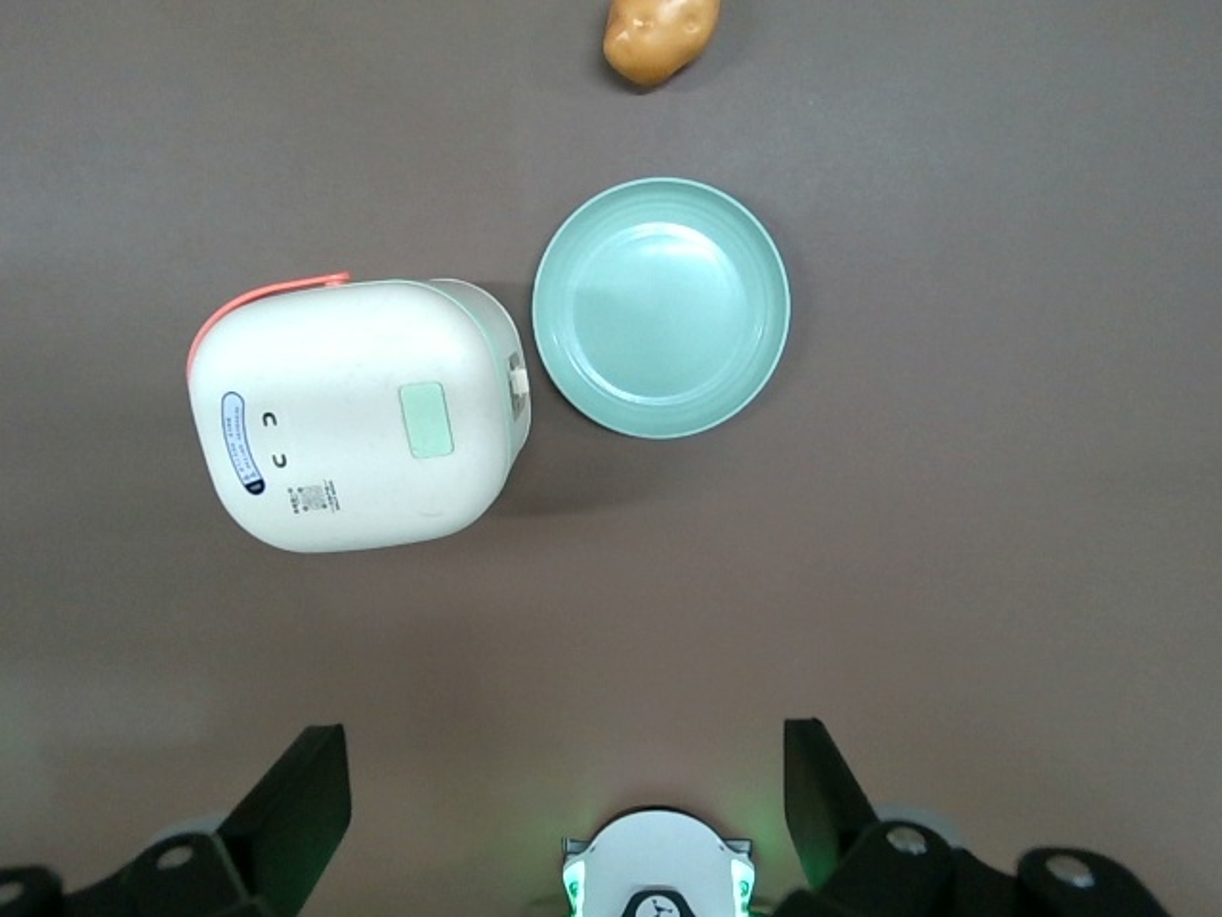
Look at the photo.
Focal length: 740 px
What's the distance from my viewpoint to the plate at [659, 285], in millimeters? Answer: 582 millimeters
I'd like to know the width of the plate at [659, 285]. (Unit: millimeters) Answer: 199 millimeters
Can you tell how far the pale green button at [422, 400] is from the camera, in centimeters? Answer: 42.8 centimeters
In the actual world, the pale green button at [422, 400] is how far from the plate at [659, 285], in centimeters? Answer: 23.6 centimeters
